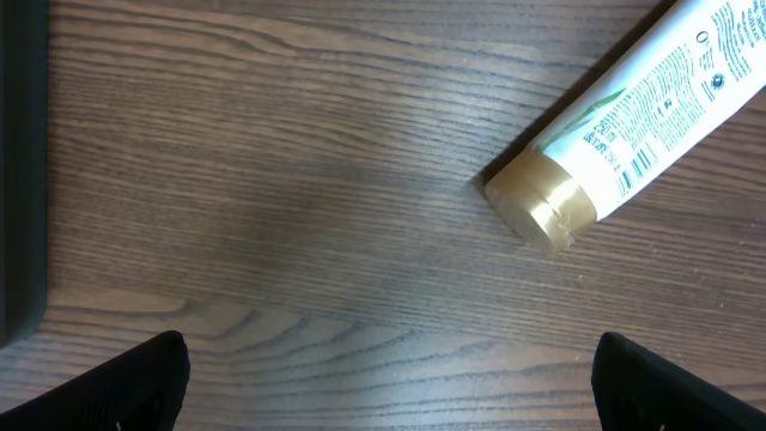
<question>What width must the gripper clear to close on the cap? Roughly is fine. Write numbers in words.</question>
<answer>Forty-five millimetres</answer>
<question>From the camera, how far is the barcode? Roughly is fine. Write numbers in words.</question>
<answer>One hundred seventy-two millimetres</answer>
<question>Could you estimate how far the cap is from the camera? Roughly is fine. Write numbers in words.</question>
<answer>One hundred seventy millimetres</answer>
